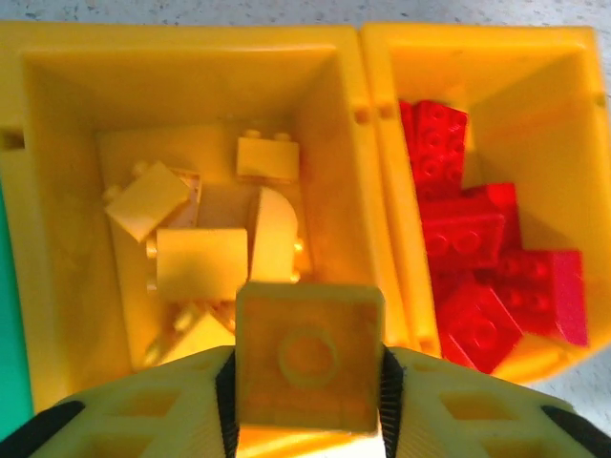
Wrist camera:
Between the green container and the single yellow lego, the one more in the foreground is the single yellow lego.
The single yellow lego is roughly 3.1 centimetres across.
